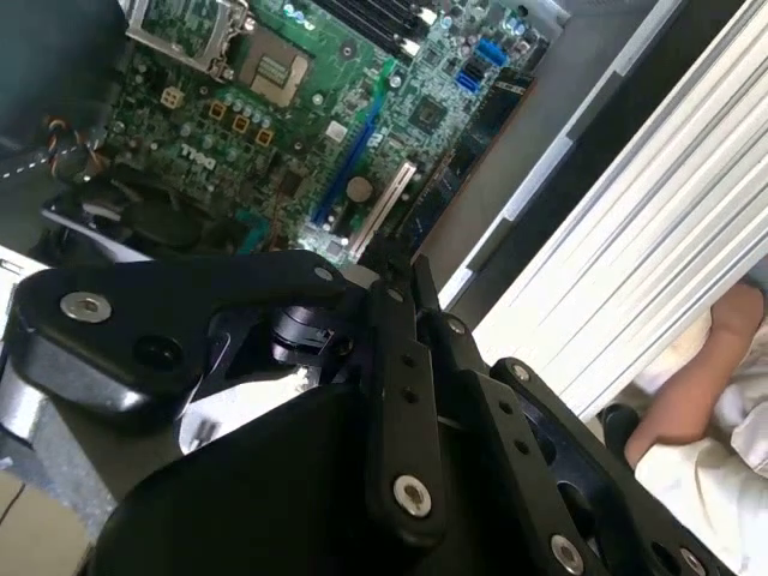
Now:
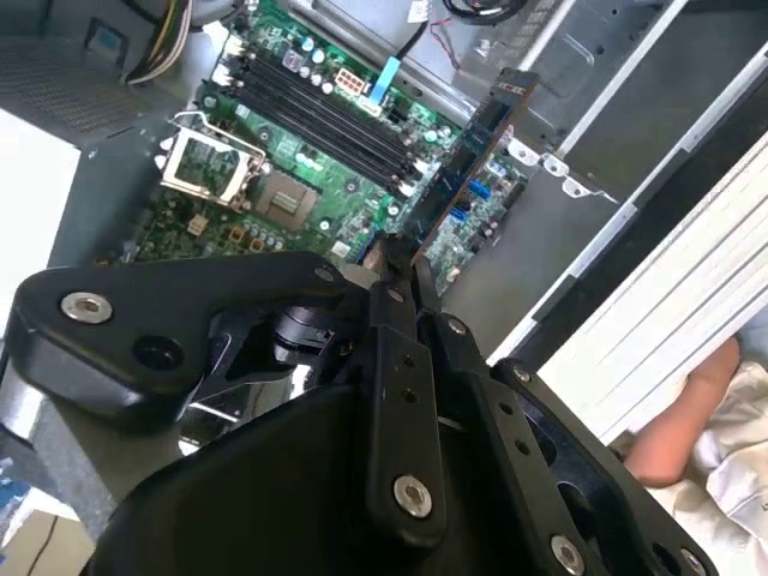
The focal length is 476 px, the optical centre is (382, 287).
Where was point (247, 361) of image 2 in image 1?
on the gripper
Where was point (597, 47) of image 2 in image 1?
out of view
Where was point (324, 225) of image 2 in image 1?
[317, 99]
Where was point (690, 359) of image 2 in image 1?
[725, 278]
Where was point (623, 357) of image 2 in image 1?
[652, 272]
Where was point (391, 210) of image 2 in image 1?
[393, 81]
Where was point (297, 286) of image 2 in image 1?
on the gripper
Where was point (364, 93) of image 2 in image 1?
out of view
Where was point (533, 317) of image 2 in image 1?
[569, 136]
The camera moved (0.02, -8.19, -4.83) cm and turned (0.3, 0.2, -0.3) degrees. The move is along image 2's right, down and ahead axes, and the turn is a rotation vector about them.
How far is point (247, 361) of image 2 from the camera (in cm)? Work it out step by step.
Match in image 1: it moves with the camera, so can't triangulate
Estimated depth: about 10.0 cm
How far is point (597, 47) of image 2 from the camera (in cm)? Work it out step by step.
Match in image 1: out of view, so can't triangulate
Estimated depth: about 34.5 cm
